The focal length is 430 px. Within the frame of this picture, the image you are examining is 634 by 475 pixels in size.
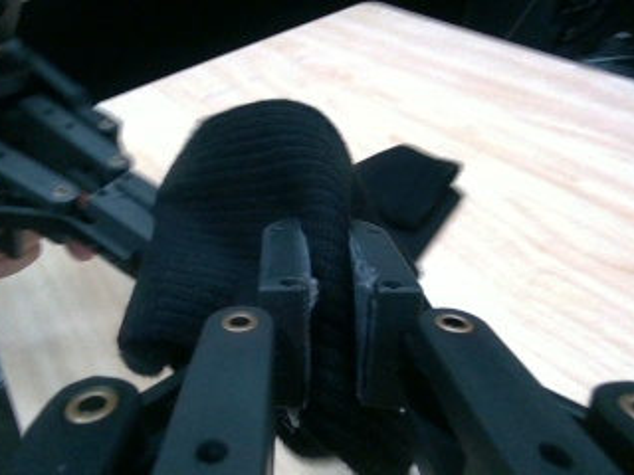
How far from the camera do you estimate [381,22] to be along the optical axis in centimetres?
59.9

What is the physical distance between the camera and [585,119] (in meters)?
0.419

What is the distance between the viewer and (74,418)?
0.051 metres

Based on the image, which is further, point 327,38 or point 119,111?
point 327,38

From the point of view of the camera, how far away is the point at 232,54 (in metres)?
0.538

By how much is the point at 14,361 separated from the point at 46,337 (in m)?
0.021

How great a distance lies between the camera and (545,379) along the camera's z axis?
0.794ft

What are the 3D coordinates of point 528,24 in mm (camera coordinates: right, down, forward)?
(733, -746, 1566)

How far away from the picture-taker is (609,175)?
0.362 metres

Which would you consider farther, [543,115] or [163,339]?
[543,115]

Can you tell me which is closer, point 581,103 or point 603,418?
point 603,418

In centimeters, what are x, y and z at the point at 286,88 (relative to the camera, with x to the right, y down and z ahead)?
(-3.5, -16.6, 47.6)

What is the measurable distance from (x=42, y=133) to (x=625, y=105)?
0.492 meters

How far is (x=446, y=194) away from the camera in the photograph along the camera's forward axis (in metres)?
0.328

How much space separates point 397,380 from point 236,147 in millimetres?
68

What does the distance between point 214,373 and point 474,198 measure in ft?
1.054

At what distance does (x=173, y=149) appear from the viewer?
398mm

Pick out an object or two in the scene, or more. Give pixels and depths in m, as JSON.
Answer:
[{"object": "sock", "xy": [256, 208], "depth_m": 0.104}]
